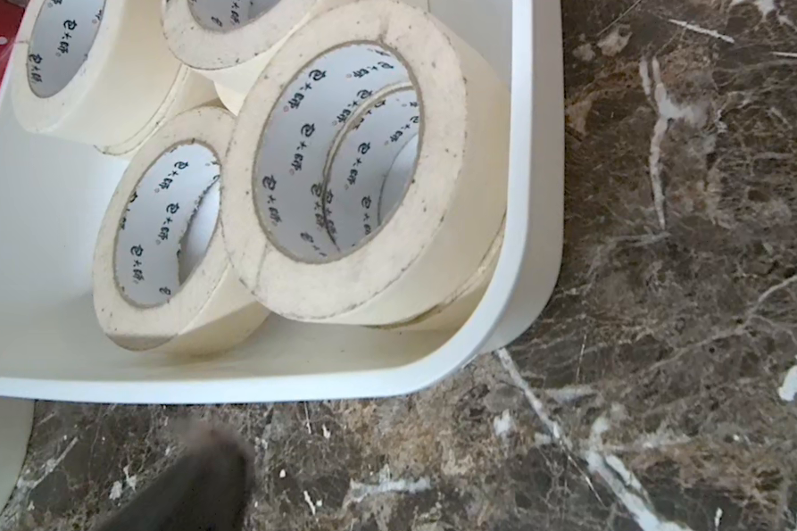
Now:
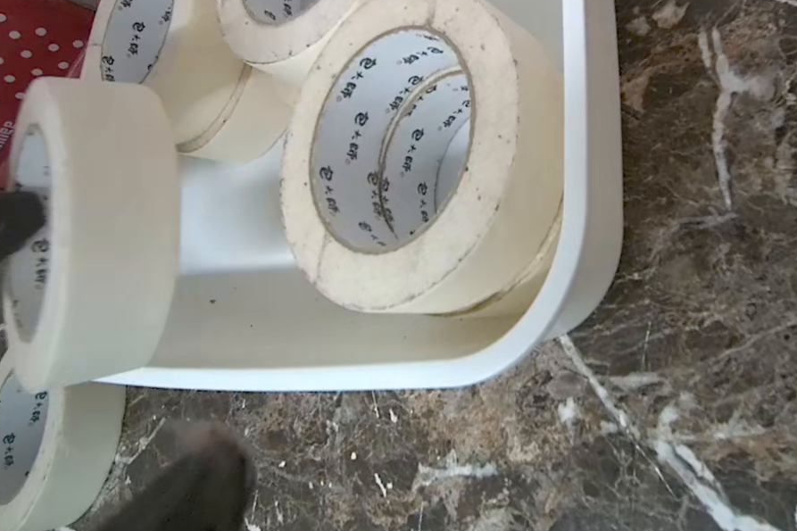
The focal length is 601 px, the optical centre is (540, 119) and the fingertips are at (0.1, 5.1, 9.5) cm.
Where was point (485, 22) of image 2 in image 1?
[437, 40]
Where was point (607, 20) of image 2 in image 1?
[554, 44]
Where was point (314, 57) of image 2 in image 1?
[262, 66]
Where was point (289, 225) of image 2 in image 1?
[229, 234]
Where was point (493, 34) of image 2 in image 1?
[444, 52]
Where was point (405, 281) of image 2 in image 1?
[347, 291]
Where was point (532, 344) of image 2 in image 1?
[470, 354]
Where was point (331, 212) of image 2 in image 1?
[273, 222]
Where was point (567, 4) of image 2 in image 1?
[516, 27]
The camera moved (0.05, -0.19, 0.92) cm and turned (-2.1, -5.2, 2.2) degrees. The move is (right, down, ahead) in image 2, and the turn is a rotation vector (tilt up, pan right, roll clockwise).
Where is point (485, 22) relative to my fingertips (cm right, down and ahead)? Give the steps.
Match in image 1: (437, 40)
Lens distortion: small
Corrected for the turn = (437, 40) rotated by (2.1, 5.2, -2.2) degrees = (489, 21)
Parallax in x = 489 − 485 = 4 px, too small to triangulate
Estimated depth ≈ 21.1 cm
Right of the camera ≈ -1.9 cm
Down from the camera ≈ -3.2 cm
From the fingertips = (right, down, depth) − fingertips = (-1.9, -3.2, 21.1) − (0.1, 5.1, 9.5) = (-2.0, -8.3, 11.6) cm
Would closing now pinch that exact spot? no
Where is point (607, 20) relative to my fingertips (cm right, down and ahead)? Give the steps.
Match in image 1: (554, 44)
Lens distortion: small
Corrected for the turn = (554, 44) rotated by (2.1, 5.2, -2.2) degrees = (606, 19)
Parallax in x = 606 − 607 = -1 px, too small to triangulate
Estimated depth ≈ 23.2 cm
Right of the camera ≈ 2.6 cm
Down from the camera ≈ -3.6 cm
From the fingertips = (right, down, depth) − fingertips = (2.6, -3.6, 23.2) − (0.1, 5.1, 9.5) = (2.5, -8.7, 13.7) cm
Would closing now pinch that exact spot? no
